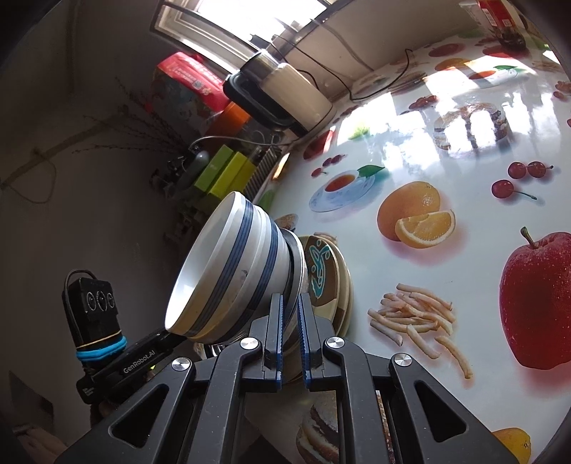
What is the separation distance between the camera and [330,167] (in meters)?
0.33

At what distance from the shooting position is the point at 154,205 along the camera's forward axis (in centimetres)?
98.1

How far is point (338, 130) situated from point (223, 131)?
0.39m

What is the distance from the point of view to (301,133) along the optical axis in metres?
0.46

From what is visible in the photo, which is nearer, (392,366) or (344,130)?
(392,366)

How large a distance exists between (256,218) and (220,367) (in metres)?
0.09

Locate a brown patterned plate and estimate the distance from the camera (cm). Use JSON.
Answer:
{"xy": [322, 271], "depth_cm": 17.1}

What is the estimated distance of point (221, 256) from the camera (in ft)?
0.34

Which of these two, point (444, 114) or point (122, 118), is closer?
point (444, 114)

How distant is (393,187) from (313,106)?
34.4 cm

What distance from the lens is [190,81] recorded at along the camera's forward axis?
51.9cm

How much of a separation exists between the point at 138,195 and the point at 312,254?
1097 mm

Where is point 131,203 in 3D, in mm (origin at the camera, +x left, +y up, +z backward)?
(781, 198, -901)

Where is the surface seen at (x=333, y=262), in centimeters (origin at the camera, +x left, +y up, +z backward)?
(-3.6, -1.5, -16.3)

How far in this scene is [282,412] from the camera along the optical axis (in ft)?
0.51

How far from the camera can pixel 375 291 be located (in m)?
0.16

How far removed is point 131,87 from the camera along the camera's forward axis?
0.65 m

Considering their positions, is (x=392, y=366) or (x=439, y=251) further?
(x=439, y=251)
